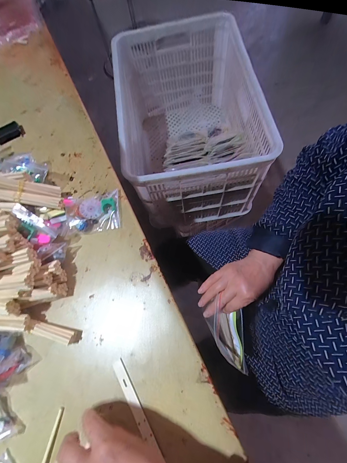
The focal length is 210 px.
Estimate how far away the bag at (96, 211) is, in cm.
38.8
